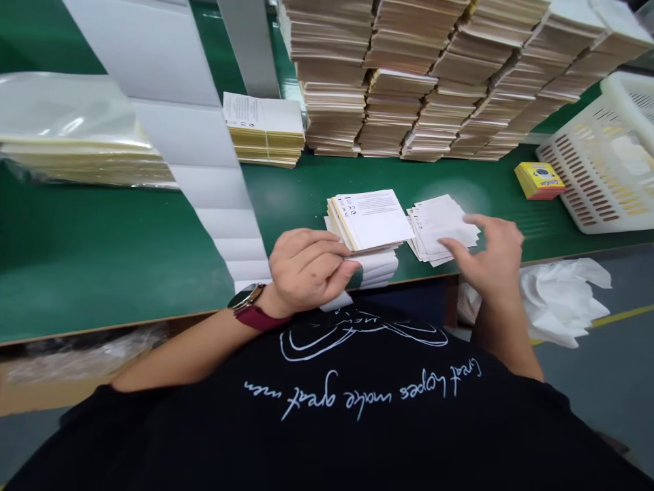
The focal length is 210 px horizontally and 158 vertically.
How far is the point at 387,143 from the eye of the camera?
0.35 meters

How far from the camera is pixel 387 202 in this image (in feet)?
0.85

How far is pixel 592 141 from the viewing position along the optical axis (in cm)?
29.5

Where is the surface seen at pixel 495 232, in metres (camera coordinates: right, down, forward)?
(0.199, -0.020, 0.222)

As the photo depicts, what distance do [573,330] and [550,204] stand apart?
457mm

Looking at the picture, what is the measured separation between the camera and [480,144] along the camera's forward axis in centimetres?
34.2

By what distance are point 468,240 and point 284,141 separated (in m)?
0.32

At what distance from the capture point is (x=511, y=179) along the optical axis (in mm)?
387

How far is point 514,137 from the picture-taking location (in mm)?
328

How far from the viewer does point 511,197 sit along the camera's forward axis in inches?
14.48

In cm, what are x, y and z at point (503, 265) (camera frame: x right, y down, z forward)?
(20.2, 3.1, 21.3)

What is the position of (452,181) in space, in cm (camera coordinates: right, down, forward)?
(23.7, -16.0, 36.9)

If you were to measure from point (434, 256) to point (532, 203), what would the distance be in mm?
296

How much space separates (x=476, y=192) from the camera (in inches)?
14.28

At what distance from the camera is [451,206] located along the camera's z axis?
336mm

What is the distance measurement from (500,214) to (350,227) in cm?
31.4
